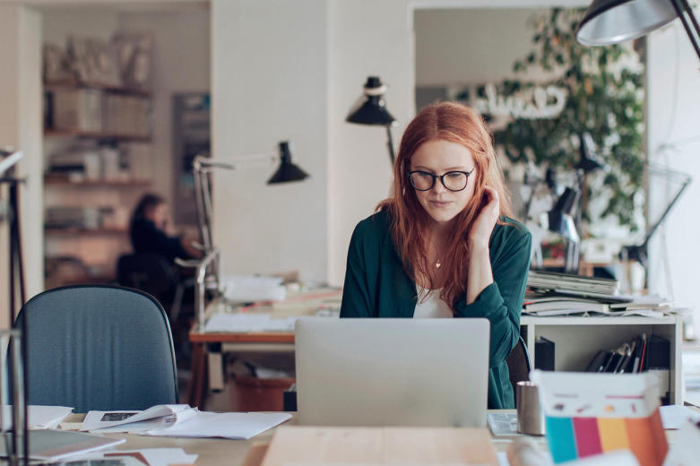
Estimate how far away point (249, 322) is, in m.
3.209
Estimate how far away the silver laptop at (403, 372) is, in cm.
146.5
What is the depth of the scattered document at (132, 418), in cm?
182.0
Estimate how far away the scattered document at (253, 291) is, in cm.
363.9
